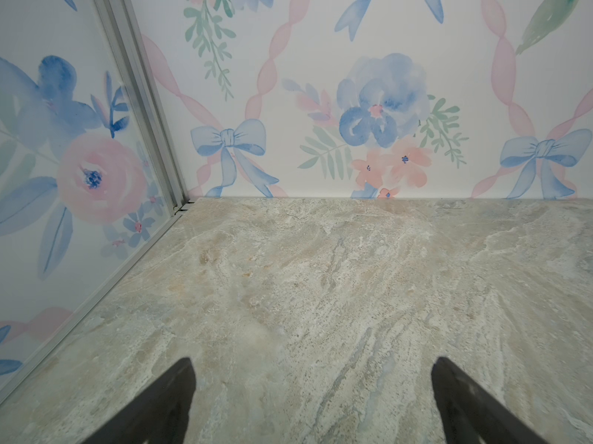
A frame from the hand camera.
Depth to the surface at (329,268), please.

31.2 centimeters

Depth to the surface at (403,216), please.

39.9 centimeters

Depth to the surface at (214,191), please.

52.2 centimeters

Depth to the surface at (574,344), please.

20.4 centimeters

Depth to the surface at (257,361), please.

22.2 centimeters

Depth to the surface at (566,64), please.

35.2 centimeters

